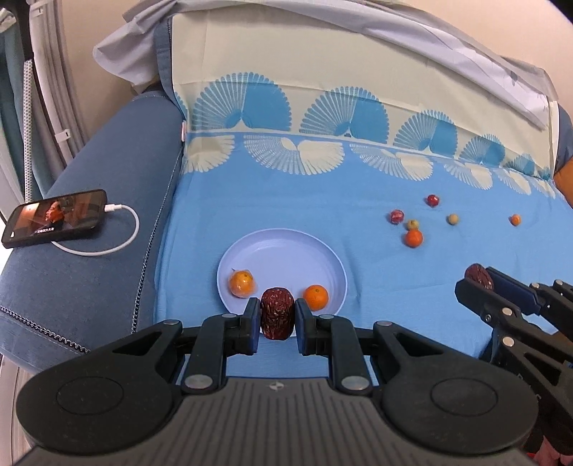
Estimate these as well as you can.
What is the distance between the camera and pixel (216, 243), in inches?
18.5 in

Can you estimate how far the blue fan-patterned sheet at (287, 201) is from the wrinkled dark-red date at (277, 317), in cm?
45.1 cm

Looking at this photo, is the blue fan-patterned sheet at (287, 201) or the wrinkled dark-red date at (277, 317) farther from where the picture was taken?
the blue fan-patterned sheet

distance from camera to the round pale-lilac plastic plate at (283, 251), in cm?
46.2 cm

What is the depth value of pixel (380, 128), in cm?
72.0 cm

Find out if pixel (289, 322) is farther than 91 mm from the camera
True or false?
true

